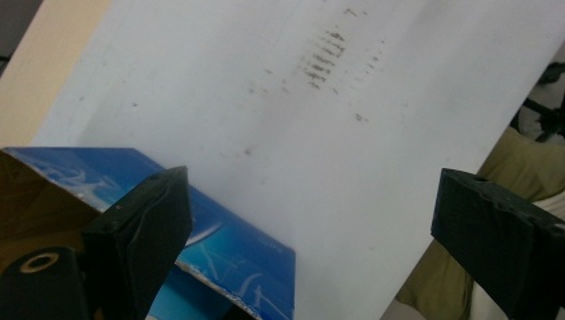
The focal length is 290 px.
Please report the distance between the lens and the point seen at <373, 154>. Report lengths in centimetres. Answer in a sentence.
I'd say 36.2 centimetres.
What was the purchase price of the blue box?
The photo cannot show that.
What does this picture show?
It shows a gripper's dark jaws above a scuffed, pale surface, with an open blue box at the lower left.
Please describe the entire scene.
A pale, flat surface with dark scuff marks runs diagonally across the view, and the dark jaws of a gripper appear at the left and right. An open box with a glossy blue, patterned exterior and a brown interior is at the lower left. Khaki-coloured fabric is visible beyond the surface on the right.
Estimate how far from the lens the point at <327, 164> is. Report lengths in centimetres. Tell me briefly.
Close to 36.3 centimetres.
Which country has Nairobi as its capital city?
Nairobi is the capital city of Kenya.
